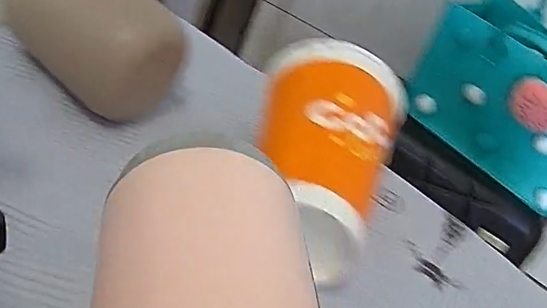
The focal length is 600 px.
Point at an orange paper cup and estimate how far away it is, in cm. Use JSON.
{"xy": [328, 137], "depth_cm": 29.9}
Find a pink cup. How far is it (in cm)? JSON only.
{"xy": [208, 305], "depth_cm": 11.8}
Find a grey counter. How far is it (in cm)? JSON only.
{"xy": [51, 153], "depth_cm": 32.2}
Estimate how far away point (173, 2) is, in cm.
126.6
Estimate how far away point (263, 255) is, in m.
0.131
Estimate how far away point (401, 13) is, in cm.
93.7
